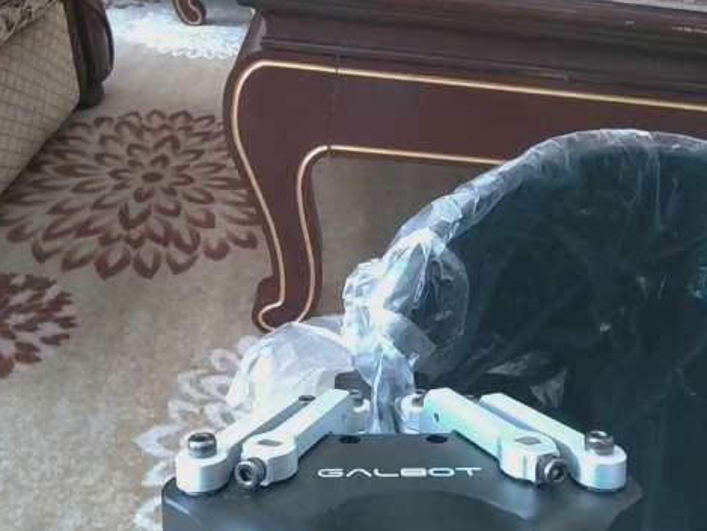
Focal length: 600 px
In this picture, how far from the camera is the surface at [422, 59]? 61.1 cm
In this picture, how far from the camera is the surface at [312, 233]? 76.9 cm
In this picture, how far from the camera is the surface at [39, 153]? 116.9 cm
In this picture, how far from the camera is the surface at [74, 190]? 109.2 cm
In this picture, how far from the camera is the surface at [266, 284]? 86.9 cm
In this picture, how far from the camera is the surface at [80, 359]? 79.9 cm
